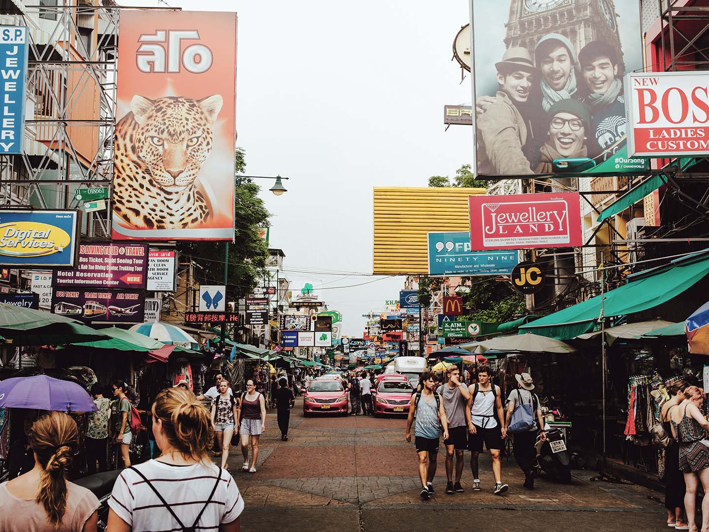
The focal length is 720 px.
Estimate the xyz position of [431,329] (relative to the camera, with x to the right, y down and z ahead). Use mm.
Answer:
(5850, 4872, 54906)

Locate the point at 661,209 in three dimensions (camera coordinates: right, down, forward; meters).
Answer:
(7.18, -1.33, 16.81)

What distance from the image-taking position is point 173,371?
988 inches

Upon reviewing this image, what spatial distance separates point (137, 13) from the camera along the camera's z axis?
18704 mm

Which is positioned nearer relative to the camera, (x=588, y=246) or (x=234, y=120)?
(x=588, y=246)

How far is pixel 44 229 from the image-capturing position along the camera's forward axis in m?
14.6

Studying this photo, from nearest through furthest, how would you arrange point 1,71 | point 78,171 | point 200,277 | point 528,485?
point 528,485 → point 1,71 → point 78,171 → point 200,277

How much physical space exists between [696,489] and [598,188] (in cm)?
1620

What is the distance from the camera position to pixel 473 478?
1105 centimetres

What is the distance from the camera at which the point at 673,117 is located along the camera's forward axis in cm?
1148

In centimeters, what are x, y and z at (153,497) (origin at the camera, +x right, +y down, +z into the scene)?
(-89, 103, 319)

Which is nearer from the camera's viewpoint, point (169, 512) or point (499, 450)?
point (169, 512)

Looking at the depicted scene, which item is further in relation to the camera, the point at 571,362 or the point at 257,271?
the point at 257,271

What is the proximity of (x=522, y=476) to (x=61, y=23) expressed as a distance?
19288 millimetres

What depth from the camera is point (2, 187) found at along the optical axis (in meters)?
17.5

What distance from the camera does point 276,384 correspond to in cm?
2281

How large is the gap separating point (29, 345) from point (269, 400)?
990 inches

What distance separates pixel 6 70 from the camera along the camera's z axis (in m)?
14.5

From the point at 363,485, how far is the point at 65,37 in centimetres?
1728

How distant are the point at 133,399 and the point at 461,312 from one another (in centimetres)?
2084

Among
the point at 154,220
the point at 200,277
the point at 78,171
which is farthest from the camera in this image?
the point at 200,277

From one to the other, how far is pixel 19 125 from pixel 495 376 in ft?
62.5

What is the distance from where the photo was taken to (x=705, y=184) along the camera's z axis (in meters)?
15.2
